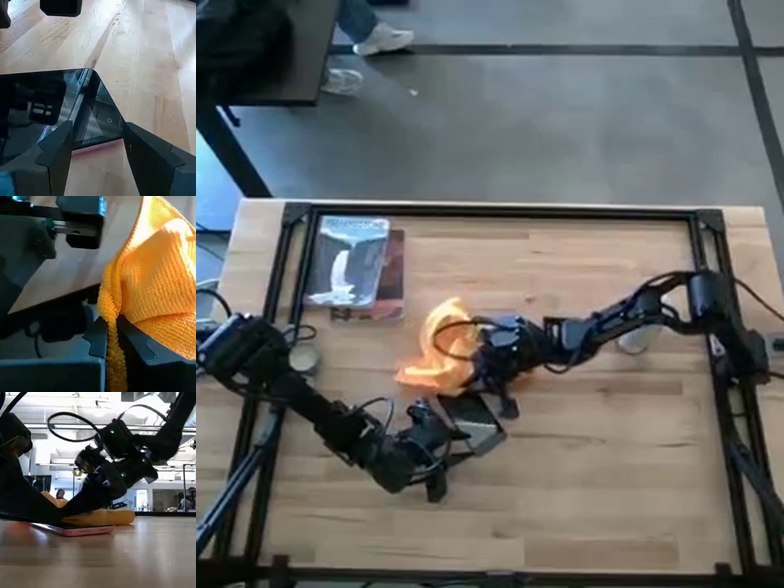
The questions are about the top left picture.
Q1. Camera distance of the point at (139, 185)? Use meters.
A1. Close to 0.088 m.

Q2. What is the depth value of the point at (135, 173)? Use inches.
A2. 3.7 in.

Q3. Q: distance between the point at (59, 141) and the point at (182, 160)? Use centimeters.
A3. I get 4.7 cm.

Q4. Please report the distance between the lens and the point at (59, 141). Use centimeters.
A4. 7.5 cm, roughly.

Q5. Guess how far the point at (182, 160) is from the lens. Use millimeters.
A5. Maybe 65 mm.

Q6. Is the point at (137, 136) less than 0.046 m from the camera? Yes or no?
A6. No

